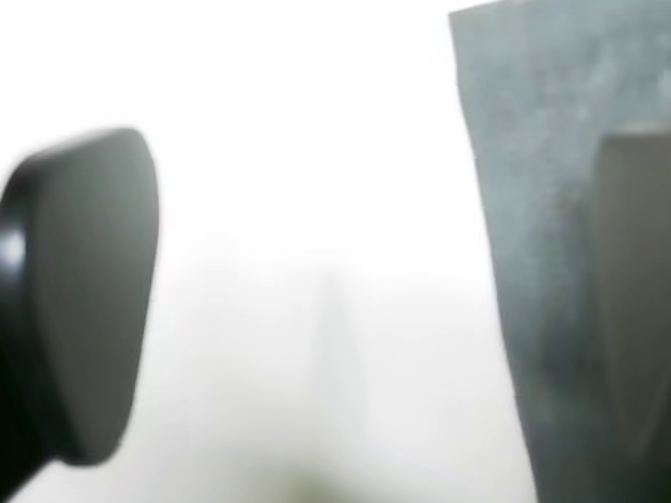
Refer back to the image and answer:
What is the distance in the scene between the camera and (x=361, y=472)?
8.06 inches

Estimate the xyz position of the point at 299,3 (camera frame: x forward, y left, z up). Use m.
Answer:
(0.185, 0.008, 0.057)

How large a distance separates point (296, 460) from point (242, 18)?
112 mm

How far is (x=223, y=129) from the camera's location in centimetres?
20.0

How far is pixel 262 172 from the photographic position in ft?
0.653

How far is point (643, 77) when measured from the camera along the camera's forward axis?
0.521 feet

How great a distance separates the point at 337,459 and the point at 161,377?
0.053 metres

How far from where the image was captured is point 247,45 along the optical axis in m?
0.193

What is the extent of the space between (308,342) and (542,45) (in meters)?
0.091

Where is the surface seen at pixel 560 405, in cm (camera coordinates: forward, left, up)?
(18.1, -5.1, -3.5)

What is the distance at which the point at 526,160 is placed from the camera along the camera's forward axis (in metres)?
0.172

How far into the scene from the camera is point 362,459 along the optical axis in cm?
20.4

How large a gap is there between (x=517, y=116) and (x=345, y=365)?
0.074 metres

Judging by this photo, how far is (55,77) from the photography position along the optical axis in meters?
0.214

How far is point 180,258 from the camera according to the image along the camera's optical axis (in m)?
0.213

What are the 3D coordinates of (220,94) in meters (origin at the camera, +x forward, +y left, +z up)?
(0.198, 0.028, 0.038)

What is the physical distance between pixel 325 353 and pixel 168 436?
55 mm
